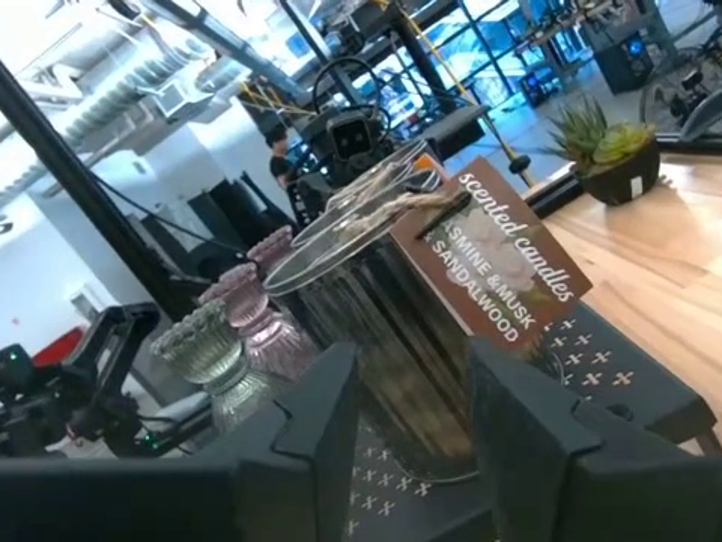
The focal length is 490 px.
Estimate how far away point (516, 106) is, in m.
4.286
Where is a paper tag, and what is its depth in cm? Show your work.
Location: (489, 258)
Edges: (444, 300), (539, 221)
Apparent size = sqrt((539 - 444)**2 + (300 - 221)**2) = 124 px
True size ~ 3.8 cm
Distance from the camera = focal length * true size / apparent size = 490 * 3.8 / 124 = 15.0 cm
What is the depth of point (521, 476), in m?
0.076
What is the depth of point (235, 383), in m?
0.225
